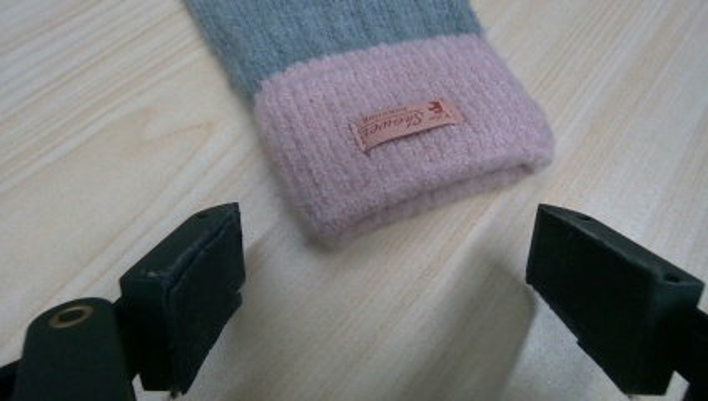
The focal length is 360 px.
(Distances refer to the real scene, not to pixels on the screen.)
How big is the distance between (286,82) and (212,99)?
0.032 metres

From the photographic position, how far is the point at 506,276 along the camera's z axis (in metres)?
0.105

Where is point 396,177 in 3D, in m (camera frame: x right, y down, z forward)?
(0.011, -0.006, 0.098)

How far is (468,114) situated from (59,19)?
161 mm

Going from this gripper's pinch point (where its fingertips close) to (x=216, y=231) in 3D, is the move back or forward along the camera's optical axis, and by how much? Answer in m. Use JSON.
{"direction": "back", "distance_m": 0.037}

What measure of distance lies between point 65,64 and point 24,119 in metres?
0.026

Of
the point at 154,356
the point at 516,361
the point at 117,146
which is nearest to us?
the point at 154,356

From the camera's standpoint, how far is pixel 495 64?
120 millimetres

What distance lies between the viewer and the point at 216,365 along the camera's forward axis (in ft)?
0.307

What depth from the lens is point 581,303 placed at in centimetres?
7.4

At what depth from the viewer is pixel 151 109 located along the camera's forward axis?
125mm

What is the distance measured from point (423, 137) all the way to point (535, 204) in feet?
0.143

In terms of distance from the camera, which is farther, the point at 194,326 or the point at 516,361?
the point at 516,361

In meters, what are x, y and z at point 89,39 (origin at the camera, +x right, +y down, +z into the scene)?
(-0.102, -0.062, 0.138)

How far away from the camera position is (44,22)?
0.141 meters

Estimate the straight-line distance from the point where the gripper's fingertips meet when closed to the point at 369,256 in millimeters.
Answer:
12

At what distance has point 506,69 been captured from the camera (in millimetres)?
121

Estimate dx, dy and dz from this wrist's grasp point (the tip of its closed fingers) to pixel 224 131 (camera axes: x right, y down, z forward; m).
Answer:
(-0.053, -0.031, 0.009)

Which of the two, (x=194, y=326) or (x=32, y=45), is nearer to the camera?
(x=194, y=326)

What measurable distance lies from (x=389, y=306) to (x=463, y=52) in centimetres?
8.7

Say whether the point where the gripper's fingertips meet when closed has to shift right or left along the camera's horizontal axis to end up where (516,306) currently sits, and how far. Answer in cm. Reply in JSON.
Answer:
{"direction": "right", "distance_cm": 3.6}

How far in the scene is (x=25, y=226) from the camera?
0.107 m

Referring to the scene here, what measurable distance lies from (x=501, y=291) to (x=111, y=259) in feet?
0.370

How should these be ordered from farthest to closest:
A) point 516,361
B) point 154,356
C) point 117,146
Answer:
point 117,146, point 516,361, point 154,356

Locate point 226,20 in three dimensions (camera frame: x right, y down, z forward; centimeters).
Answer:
(-4.7, -6.6, 13.3)

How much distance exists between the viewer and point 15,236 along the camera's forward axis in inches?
4.17
